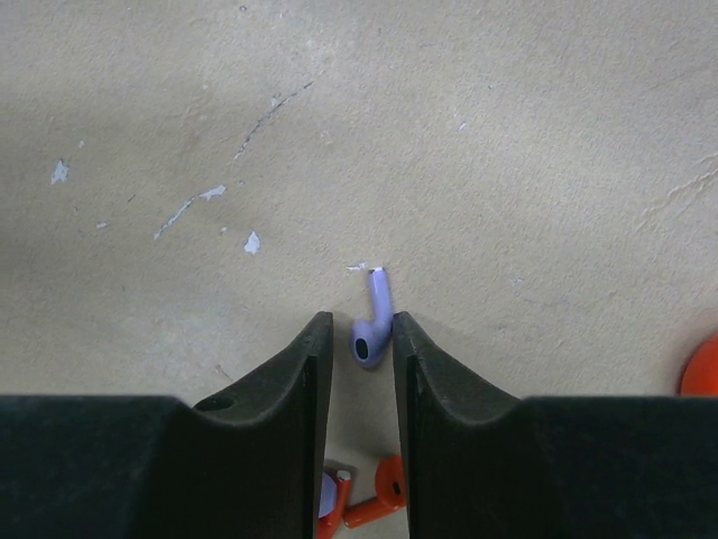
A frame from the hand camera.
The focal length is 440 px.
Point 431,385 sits 3.3 in from the camera.
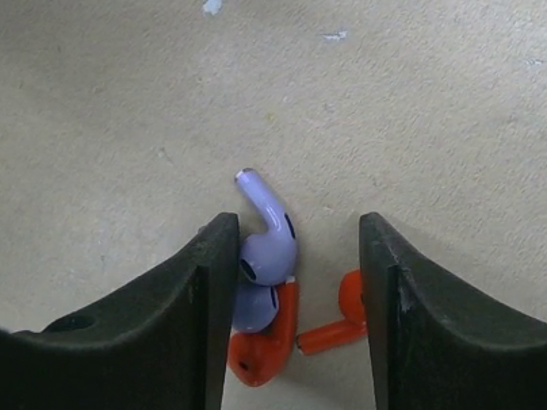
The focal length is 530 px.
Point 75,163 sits 6.4 in from the camera.
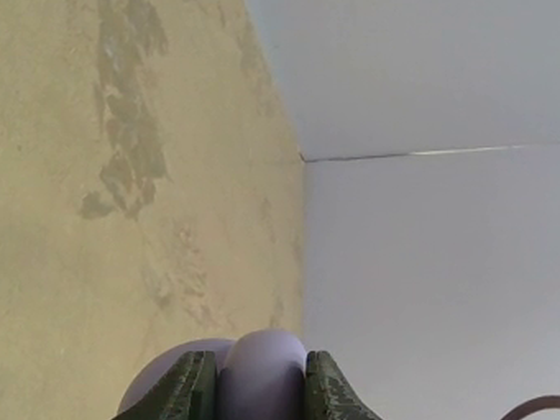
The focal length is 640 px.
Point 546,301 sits 32.9 in from the camera.
